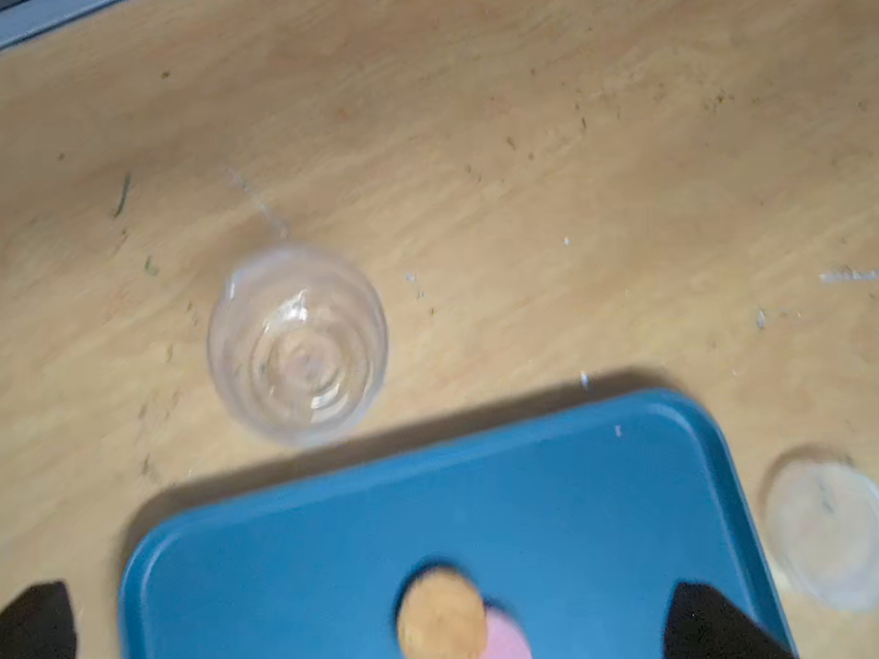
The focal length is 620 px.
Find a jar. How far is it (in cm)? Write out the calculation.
Location: (297, 344)
Edge pixels: (213, 309), (383, 380)
Size in the image = √((383 − 213)² + (380 − 309)²) = 184 px
Physical size ≈ 9.6 cm
Depth = focal length × physical size ÷ size in the image = 620 × 9.6 ÷ 184 = 32.3 cm
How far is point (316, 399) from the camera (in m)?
0.318
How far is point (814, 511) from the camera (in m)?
0.323
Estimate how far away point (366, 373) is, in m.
0.323
